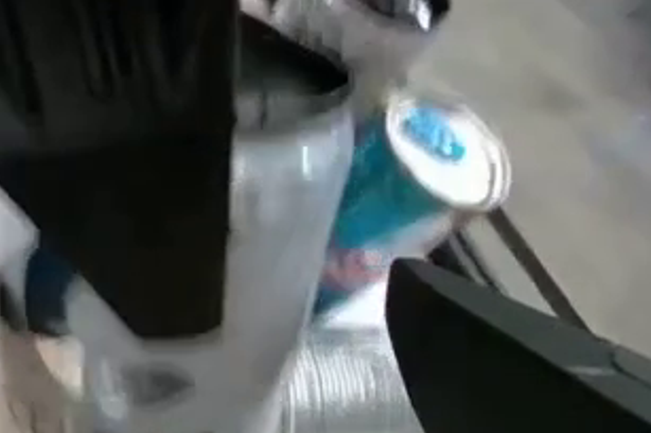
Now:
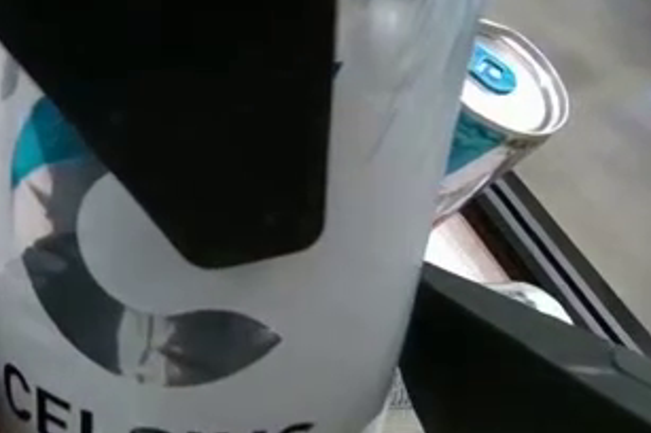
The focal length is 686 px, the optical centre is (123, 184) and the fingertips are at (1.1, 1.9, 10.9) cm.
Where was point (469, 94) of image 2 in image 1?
[421, 164]
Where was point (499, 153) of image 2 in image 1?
[447, 216]
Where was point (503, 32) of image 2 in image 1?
[459, 100]
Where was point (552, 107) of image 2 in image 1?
[496, 178]
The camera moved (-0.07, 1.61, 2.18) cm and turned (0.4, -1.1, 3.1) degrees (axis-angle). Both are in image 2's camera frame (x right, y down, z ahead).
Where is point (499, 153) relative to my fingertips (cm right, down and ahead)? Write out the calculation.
Match in image 1: (447, 216)
Lens distortion: small
Corrected for the turn = (447, 216) rotated by (-0.4, 1.1, -3.1) degrees = (465, 203)
Disparity in y = 203 − 153 = 50 px
Pixels from centre = 203 − 184 = 19 px
Depth = (focal length × move down − pixels from centre × move ahead) / disparity = (686 × 1.61 − 19 × 2.18) / 50 = (1104.46 − 41.42) / 50 = 1063.04 / 50 = 21.3 cm
Right of the camera = (x − centre x) × depth / focal length = (499 − 123) × 21.3 / 686 = 11.7 cm
Down from the camera = (y − centre y) × depth / focal length = (153 − 184) × 21.3 / 686 = -1.0 cm
Offset = (right, down, depth) − fingertips = (11.7, -1.0, 21.3) − (1.1, 1.9, 10.9) = (10.6, -2.9, 10.4) cm
Between the fingers? no
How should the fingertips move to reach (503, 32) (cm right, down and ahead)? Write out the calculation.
Match in image 1: (459, 100)
Lens distortion: small
Corrected for the turn = (459, 100) rotated by (-0.4, 1.1, -3.1) degrees = (470, 86)
Disparity in y = 86 − 32 = 54 px
Pixels from centre = 86 − 184 = -98 px
Depth = (focal length × move down − pixels from centre × move ahead) / disparity = (686 × 1.61 − (-98) × 2.18) / 54 = (1104.46 − (-213.64)) / 54 = 1318.1 / 54 = 24.4 cm
Right of the camera = (x − centre x) × depth / focal length = (503 − 123) × 24.4 / 686 = 13.5 cm
Down from the camera = (y − centre y) × depth / focal length = (32 − 184) × 24.4 / 686 = -5.4 cm
Offset = (right, down, depth) − fingertips = (13.5, -5.4, 24.4) − (1.1, 1.9, 10.9) = (12.4, -7.3, 13.5) cm
Between the fingers? no
